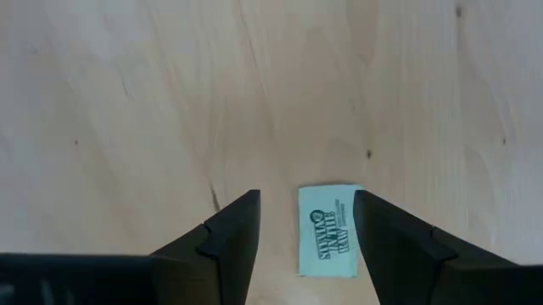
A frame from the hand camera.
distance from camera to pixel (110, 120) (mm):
148
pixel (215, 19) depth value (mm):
134
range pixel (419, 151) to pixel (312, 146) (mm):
60
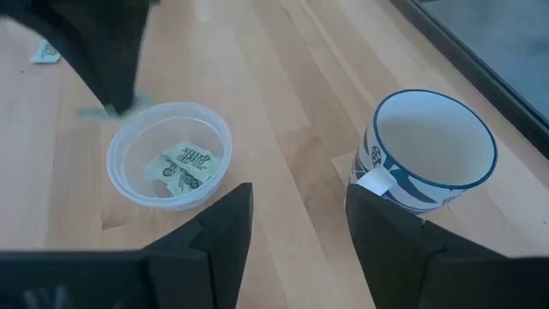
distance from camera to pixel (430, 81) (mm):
384
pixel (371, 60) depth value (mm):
400
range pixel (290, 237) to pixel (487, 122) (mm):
297
